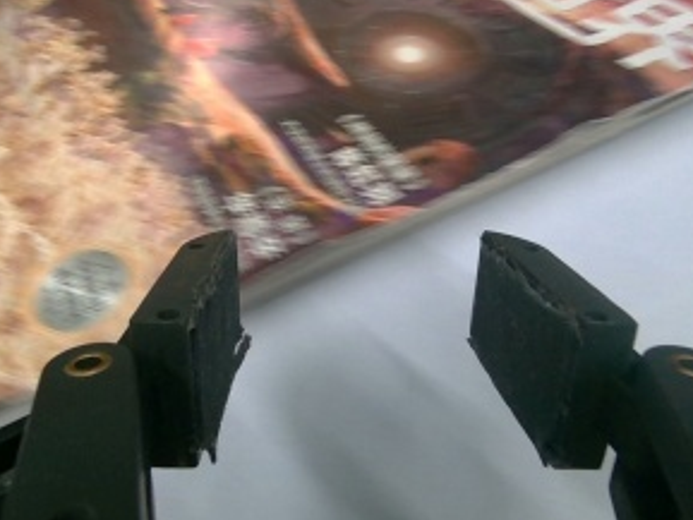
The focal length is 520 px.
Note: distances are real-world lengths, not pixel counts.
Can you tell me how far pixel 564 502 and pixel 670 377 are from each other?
2.20 inches

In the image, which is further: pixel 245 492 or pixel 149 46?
pixel 149 46

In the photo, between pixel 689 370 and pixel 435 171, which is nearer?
pixel 689 370

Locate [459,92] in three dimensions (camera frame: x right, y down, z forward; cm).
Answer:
(3.5, -5.3, 16.6)

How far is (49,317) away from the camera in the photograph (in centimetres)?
12.4

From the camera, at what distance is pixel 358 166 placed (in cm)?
14.9

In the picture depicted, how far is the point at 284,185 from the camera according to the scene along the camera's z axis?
146mm

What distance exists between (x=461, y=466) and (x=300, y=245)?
0.063 metres

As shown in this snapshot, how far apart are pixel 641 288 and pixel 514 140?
0.172ft

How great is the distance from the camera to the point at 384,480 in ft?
0.359

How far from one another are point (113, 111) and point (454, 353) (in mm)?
126

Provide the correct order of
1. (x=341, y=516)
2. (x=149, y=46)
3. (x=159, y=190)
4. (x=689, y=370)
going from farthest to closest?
(x=149, y=46) → (x=159, y=190) → (x=341, y=516) → (x=689, y=370)

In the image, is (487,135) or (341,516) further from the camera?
(487,135)

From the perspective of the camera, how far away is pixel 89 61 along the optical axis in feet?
0.564

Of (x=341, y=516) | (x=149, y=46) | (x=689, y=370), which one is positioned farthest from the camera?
(x=149, y=46)

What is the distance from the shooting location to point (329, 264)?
13.8cm

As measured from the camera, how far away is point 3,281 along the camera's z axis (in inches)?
5.09

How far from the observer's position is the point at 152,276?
0.116m

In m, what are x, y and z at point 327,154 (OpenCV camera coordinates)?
(-0.006, -0.031, 0.152)

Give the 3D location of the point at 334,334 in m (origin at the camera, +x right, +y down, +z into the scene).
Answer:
(-0.003, 0.018, 0.127)

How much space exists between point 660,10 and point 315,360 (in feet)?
0.571

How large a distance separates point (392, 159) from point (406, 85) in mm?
33

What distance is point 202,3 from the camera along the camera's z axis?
0.193 metres
